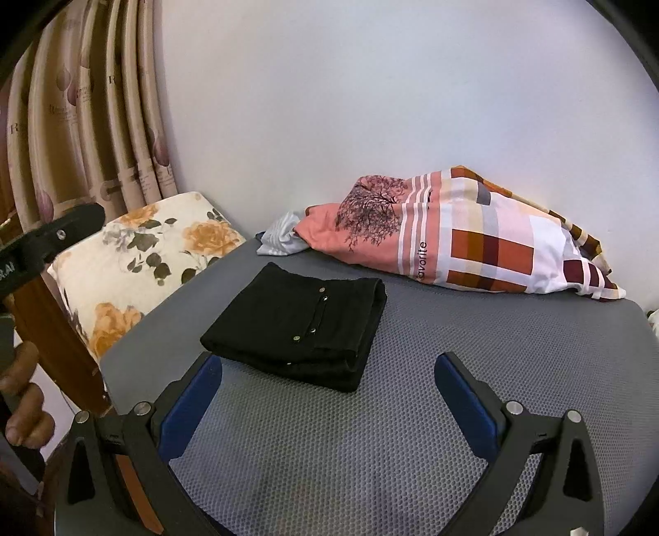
Which is nearer to us in this shot, the spot at pixel (370, 450) or the spot at pixel (188, 357)? -> The spot at pixel (370, 450).
i need the depth for the pale striped cloth @ (282, 239)
I need it in centimeters. Write absent for anything that's not in the picture. -> Approximately 62.0 cm.
Distance of the spot at pixel (328, 346) relative to the spot at pixel (191, 257) in centimeters? -> Approximately 52.5 cm.
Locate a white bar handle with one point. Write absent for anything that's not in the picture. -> absent
